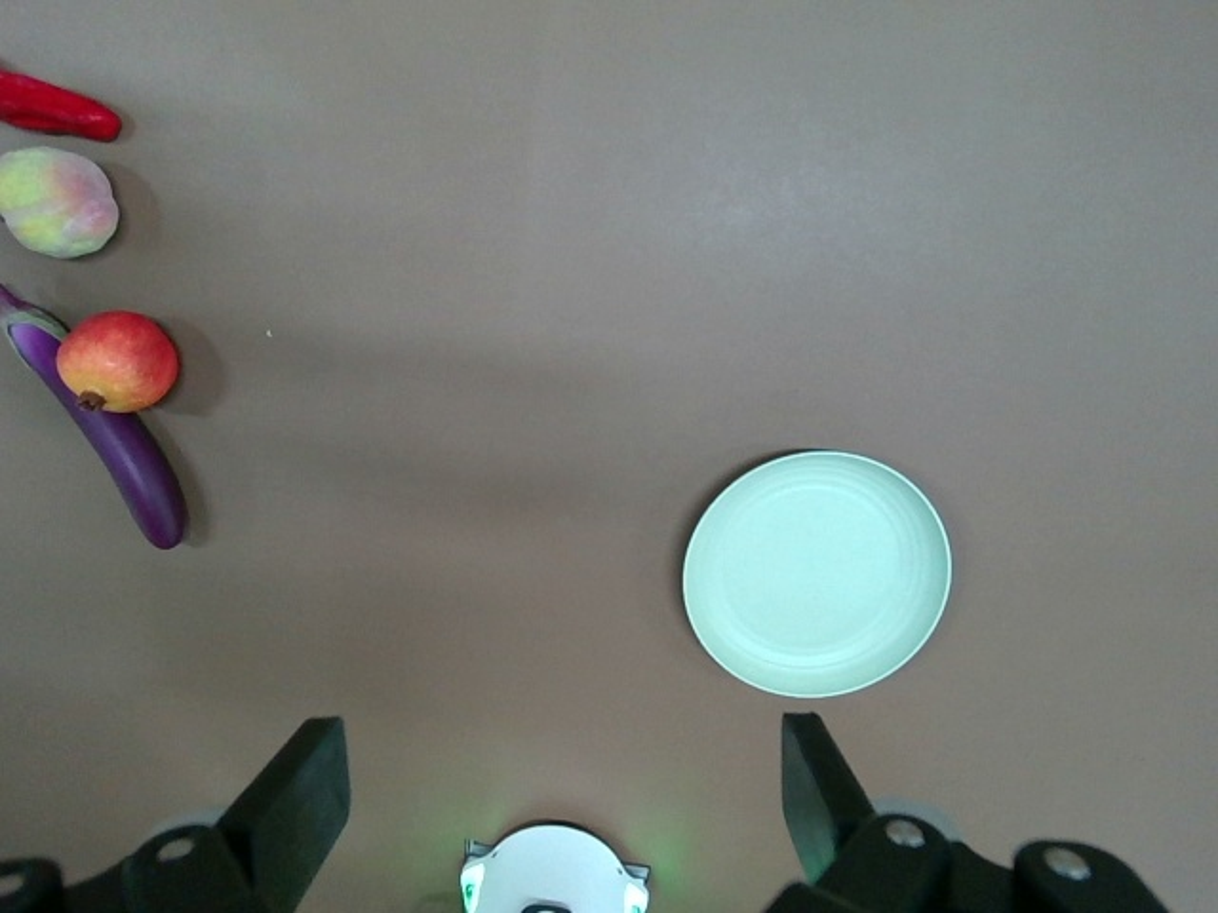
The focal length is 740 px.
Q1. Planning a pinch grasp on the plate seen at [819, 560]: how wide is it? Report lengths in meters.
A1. 0.225 m

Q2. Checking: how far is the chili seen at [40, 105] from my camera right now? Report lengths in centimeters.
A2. 54.5 cm

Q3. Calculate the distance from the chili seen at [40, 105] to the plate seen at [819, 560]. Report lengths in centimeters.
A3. 70.5 cm

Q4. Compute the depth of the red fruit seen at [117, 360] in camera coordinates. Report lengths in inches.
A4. 22.2 in

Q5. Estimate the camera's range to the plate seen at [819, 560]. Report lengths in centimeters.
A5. 63.4 cm

